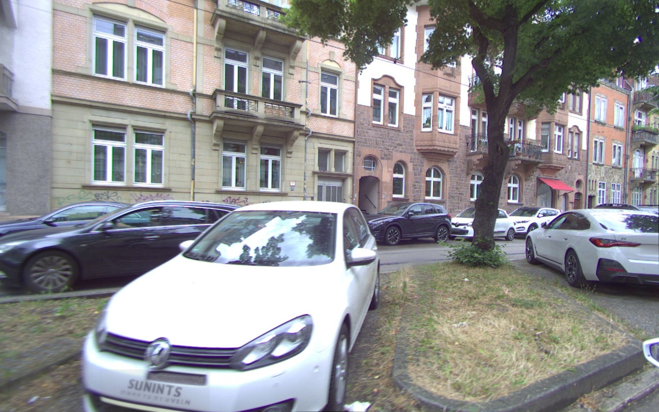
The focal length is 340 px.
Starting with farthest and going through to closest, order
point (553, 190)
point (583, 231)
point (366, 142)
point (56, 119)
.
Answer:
point (553, 190) → point (366, 142) → point (56, 119) → point (583, 231)

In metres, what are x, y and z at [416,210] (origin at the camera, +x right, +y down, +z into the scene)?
(3.54, 0.08, 14.12)

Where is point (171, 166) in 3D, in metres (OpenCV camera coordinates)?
(-6.22, -1.57, 13.11)

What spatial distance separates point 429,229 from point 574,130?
75.2 ft

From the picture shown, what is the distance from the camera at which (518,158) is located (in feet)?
74.5

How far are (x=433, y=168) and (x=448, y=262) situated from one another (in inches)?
626

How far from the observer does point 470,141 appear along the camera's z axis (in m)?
24.1

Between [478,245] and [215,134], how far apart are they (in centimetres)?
1068

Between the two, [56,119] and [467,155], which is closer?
[56,119]

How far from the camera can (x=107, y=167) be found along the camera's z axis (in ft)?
40.4

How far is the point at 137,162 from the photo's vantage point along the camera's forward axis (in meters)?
12.8

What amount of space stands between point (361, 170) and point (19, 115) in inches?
525

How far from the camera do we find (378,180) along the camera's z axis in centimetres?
1817

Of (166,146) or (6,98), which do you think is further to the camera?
(166,146)

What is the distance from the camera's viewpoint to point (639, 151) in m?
34.0

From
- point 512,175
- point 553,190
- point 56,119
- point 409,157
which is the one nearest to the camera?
point 56,119

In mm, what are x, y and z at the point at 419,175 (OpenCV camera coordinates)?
(5093, -1837, 19600)

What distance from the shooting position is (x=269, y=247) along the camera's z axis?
13.6 ft

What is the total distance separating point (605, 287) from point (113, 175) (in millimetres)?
14547

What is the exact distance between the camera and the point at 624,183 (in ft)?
107

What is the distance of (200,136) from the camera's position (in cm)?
1346

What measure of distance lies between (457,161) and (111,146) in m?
18.2

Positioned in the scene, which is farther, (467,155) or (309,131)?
(467,155)
